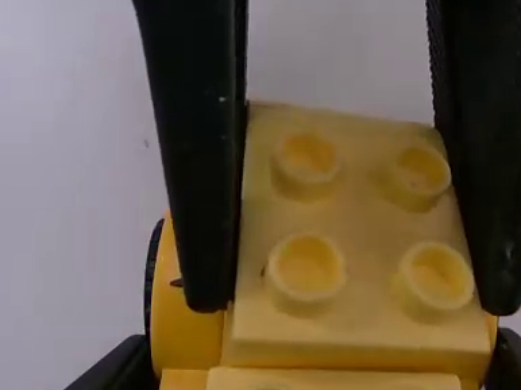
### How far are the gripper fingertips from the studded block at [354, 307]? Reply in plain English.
From the fingertips, the distance to the studded block at [354, 307] comes to 1.4 inches.

